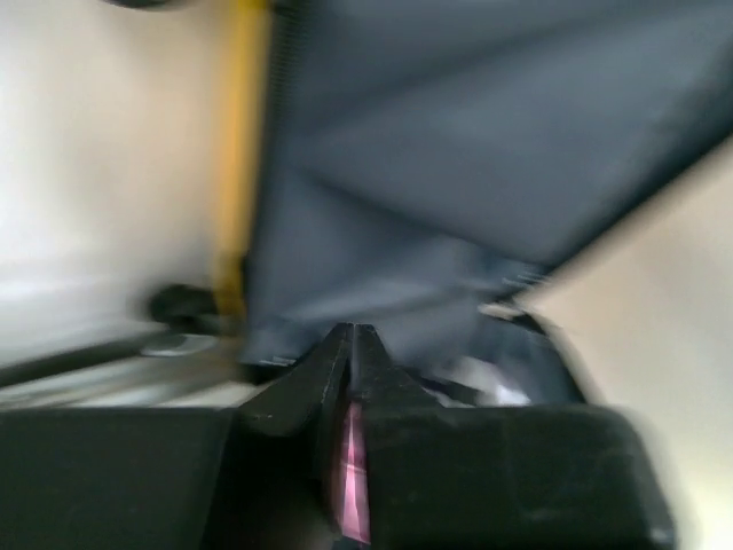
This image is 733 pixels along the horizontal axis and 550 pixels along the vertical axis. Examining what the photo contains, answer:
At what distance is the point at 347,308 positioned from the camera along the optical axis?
1.406 feet

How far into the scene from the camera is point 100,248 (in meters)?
0.353

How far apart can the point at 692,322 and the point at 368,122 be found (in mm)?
534

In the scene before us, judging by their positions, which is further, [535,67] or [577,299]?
[577,299]

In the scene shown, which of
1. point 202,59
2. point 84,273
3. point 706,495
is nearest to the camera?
point 202,59

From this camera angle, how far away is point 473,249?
1.640 feet

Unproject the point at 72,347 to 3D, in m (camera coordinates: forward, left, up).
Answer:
(0.427, 0.286, -0.064)

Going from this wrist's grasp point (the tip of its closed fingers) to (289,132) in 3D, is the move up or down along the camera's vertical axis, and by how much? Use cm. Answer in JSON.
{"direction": "up", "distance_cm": 9.7}

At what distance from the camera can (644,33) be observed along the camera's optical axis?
256 mm

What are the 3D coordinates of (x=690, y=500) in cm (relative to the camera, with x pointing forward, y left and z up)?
(60.3, -43.5, -29.7)

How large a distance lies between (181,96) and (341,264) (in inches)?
7.07

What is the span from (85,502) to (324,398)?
55 millimetres

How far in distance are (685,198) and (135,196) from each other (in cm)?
60.2

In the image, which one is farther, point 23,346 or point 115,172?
point 23,346

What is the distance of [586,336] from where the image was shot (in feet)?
2.220

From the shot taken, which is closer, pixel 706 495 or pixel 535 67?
pixel 535 67

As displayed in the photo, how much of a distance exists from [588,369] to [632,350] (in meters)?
0.078

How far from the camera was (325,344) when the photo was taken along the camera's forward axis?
12.0 cm

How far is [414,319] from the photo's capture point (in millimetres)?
459

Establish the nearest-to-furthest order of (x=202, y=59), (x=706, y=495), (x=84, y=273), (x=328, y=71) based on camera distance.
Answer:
(x=328, y=71) < (x=202, y=59) < (x=84, y=273) < (x=706, y=495)

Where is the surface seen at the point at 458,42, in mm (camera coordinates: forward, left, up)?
(220, -44, 118)

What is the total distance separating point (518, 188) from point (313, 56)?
0.618 ft

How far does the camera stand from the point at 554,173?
32.3 centimetres

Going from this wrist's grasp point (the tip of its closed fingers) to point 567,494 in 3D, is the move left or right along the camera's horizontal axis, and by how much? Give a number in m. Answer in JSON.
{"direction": "right", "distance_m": 0.019}

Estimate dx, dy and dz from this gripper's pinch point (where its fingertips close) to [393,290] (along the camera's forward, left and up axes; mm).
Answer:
(297, -29, 7)

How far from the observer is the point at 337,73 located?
0.216 metres

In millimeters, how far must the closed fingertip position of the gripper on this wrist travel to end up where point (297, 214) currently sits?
172
